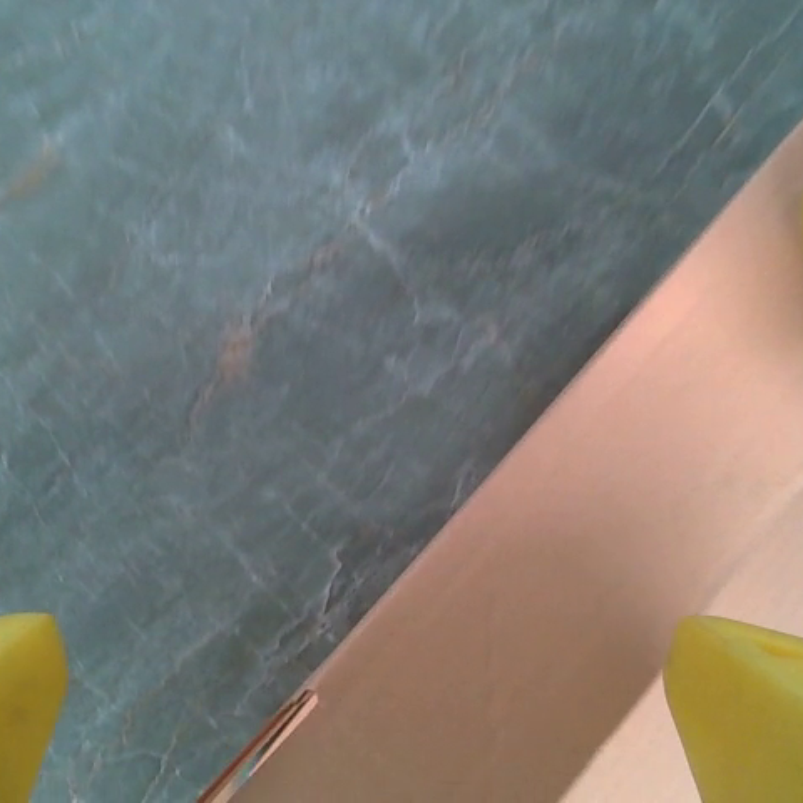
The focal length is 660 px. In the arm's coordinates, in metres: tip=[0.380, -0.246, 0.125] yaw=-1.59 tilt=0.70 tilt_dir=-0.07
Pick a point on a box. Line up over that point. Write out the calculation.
Box: pixel (499, 664)
Going straight down, the gripper lands at: (360, 636)
Offset right in the image ≈ 0.022 m
Offset up in the image ≈ -0.005 m
Image right, in the arm's axes = (cos(yaw), sin(yaw)) = (cos(-1.59), sin(-1.59)) = (-0.019, -1.000)
Image up, in the arm's axes = (-sin(yaw), cos(yaw)) = (1.000, -0.019)
Move = offset right × image right + offset up × image up = 0.022 × (-0.019, -1.000) + (-0.005) × (1.000, -0.019) = (-0.005, -0.022) m
New position = tip + move = (0.380, -0.246) + (-0.005, -0.022) = (0.375, -0.268) m
Distance to move = √((-0.005)² + (-0.022)²) = 0.023 m
Lined up to begin with (within 0.02 m)? 0.023 ≥ 0.02, so no
